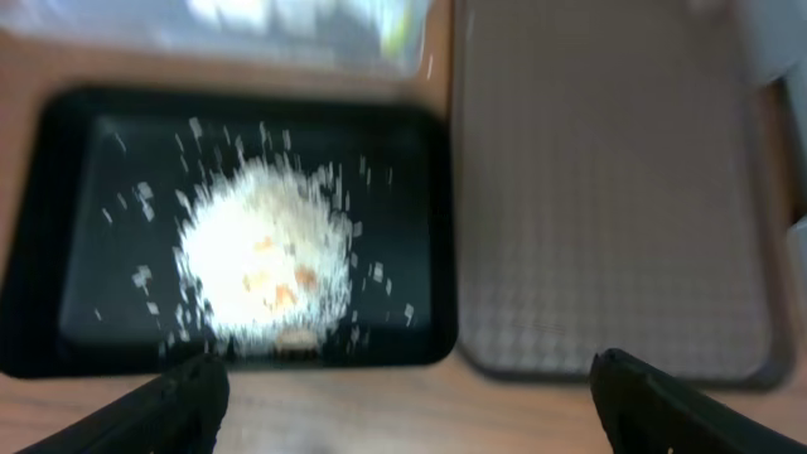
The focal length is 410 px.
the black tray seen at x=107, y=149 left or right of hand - Left.
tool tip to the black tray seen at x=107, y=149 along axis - 22 cm.
